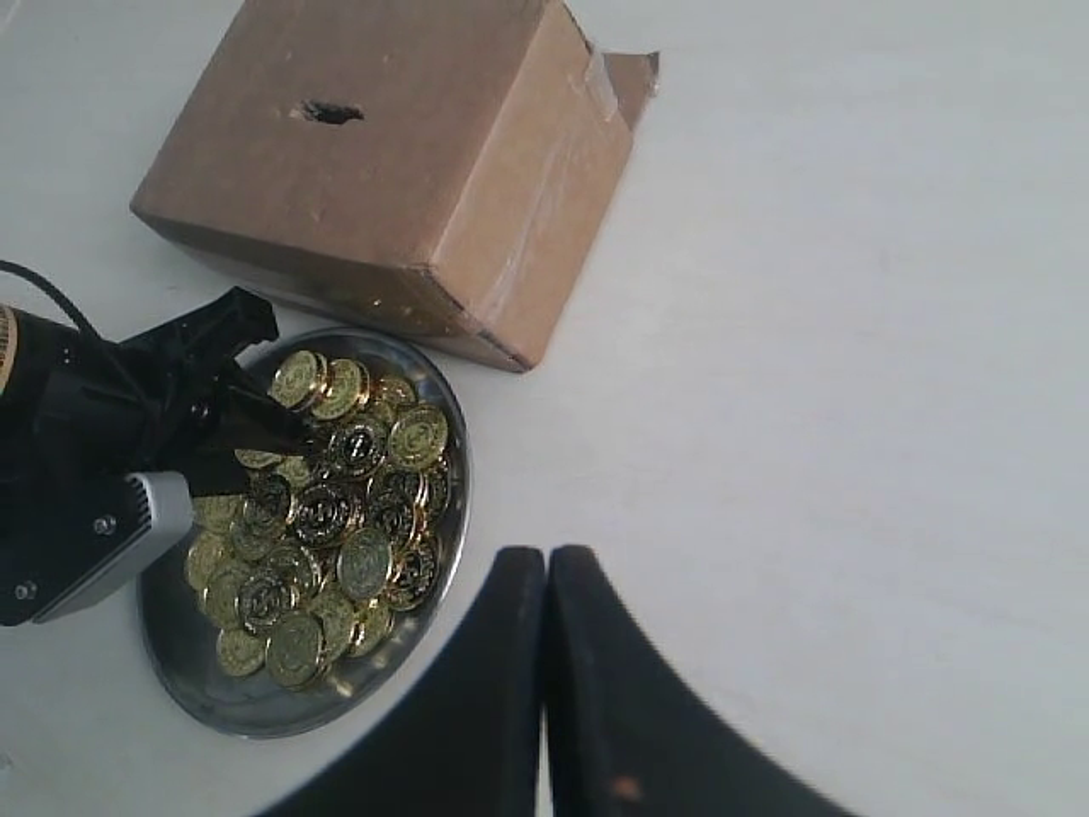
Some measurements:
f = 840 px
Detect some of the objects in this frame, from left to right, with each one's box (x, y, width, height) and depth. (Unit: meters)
1. brown cardboard box: [131, 0, 526, 371]; 0.339 m
2. round metal tray: [138, 329, 332, 410]; 0.435 m
3. gold coin: [184, 531, 44, 60]; 0.451 m
4. gold coin: [192, 495, 50, 39]; 0.459 m
5. gold coin: [201, 560, 49, 70]; 0.432 m
6. gold coin: [216, 630, 49, 47]; 0.413 m
7. gold coin: [235, 449, 49, 22]; 0.453 m
8. gold coin: [237, 567, 62, 70]; 0.418 m
9. gold coin: [264, 545, 59, 52]; 0.415 m
10. gold coin: [265, 611, 60, 78]; 0.398 m
11. gold coin: [269, 351, 59, 59]; 0.451 m
12. gold coin: [276, 456, 35, 32]; 0.437 m
13. gold coin: [308, 584, 48, 80]; 0.396 m
14. gold coin: [311, 359, 58, 63]; 0.442 m
15. gold coin: [328, 414, 62, 64]; 0.425 m
16. gold coin: [335, 526, 58, 75]; 0.394 m
17. gold coin: [347, 599, 46, 60]; 0.390 m
18. gold coin: [374, 376, 43, 32]; 0.434 m
19. gold coin: [385, 534, 54, 79]; 0.387 m
20. gold coin: [388, 405, 60, 65]; 0.409 m

